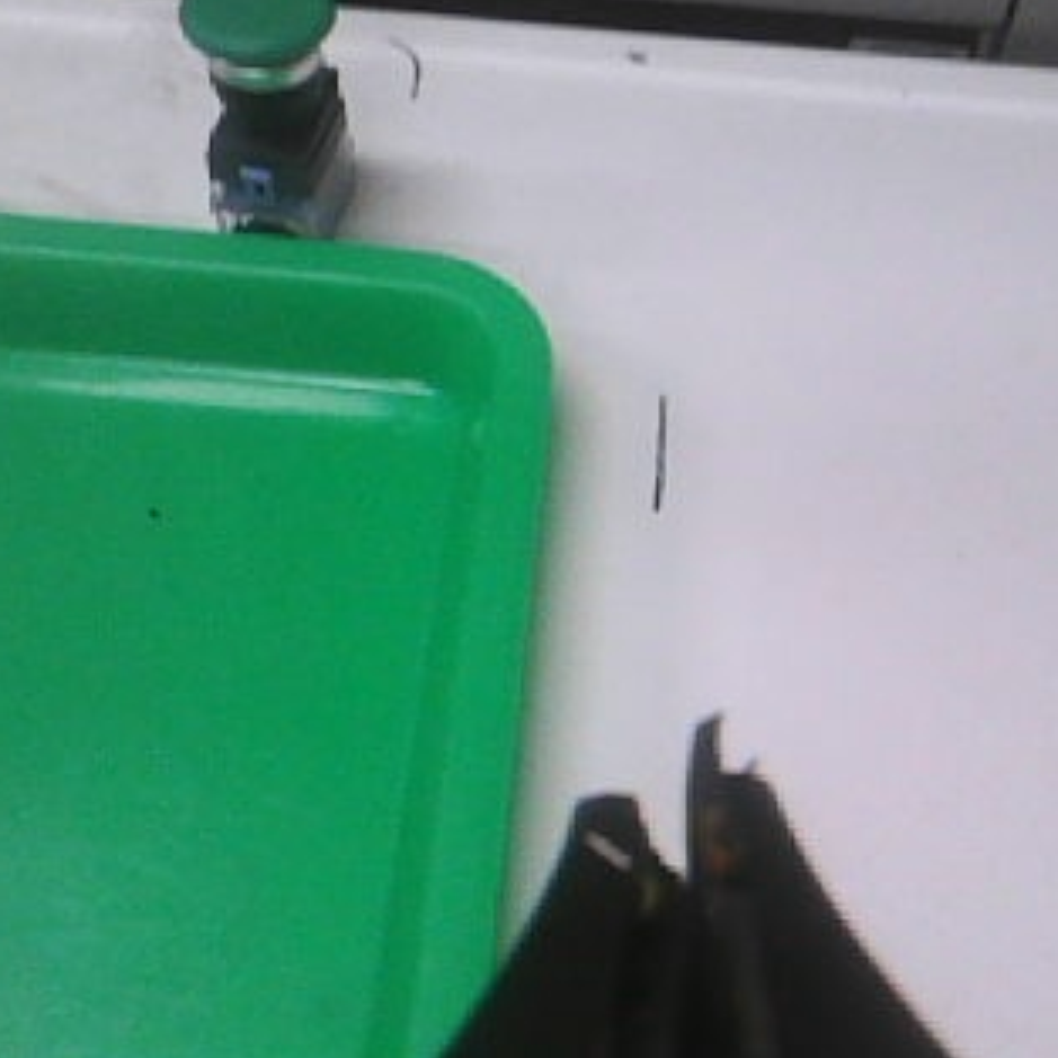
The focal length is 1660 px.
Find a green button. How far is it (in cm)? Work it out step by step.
Location: (258, 11)
Edges: (180, 13), (332, 13)
Span in the image = 332 - 180 = 152 px
Actual span ≈ 3.6 cm
Distance from the camera = focal length * actual span / span in the image = 1660 * 3.6 / 152 = 39.3 cm
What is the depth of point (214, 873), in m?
0.354
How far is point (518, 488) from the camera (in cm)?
39.1
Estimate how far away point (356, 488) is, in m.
0.416
